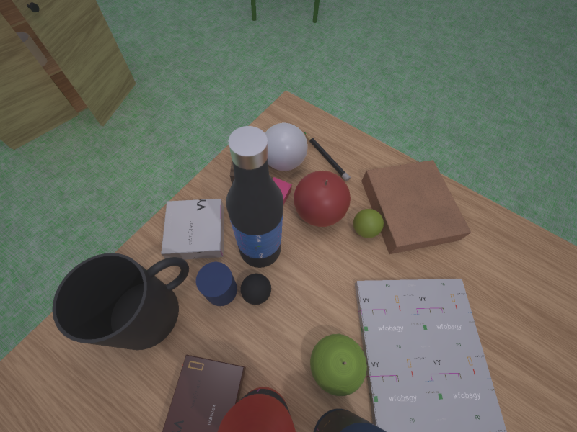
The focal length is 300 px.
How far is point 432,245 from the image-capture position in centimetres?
44.7

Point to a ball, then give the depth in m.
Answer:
(255, 289), 0.373 m

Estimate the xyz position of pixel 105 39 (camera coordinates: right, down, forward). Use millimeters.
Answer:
(-804, -778, 1330)

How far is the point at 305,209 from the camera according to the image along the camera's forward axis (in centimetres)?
41.0

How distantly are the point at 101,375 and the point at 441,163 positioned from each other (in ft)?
4.943

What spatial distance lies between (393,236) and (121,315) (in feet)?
1.227

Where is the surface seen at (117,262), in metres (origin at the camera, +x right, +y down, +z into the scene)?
(-0.185, 0.050, 0.328)

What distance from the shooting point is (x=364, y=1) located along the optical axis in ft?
6.682

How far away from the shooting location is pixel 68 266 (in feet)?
3.754

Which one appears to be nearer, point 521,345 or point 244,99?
point 521,345

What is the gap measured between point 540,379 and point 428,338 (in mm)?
147

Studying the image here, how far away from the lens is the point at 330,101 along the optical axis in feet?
5.237

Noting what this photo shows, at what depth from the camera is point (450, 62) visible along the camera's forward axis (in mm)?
1786

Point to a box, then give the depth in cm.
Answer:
(193,229), 41.7 cm

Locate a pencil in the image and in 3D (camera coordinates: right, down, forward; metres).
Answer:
(328, 158), at (0.067, -0.097, 0.507)

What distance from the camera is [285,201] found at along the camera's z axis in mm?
475

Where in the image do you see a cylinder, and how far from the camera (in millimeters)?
(216,284), 357 millimeters

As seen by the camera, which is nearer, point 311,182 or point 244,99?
point 311,182

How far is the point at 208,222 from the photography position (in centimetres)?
42.3

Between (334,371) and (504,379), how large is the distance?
22.9 centimetres

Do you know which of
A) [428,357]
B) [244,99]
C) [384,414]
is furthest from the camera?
[244,99]
